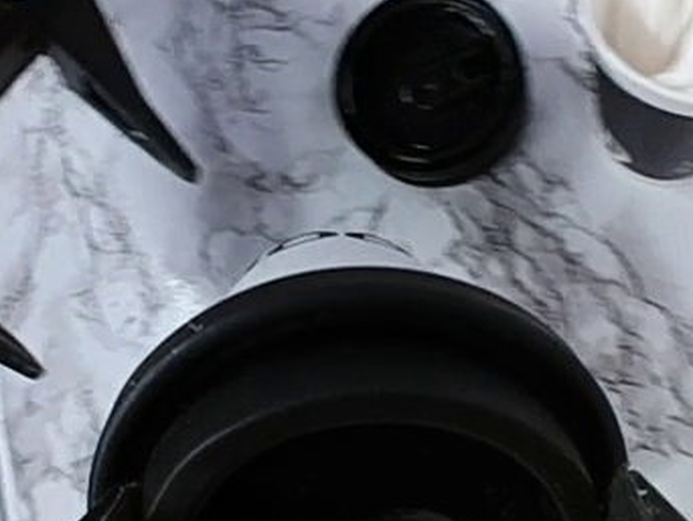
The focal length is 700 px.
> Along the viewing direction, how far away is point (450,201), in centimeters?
33.9
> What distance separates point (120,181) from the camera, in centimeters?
39.3
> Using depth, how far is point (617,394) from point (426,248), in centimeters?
11.3
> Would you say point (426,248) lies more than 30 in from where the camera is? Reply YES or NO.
NO.
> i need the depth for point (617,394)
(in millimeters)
294
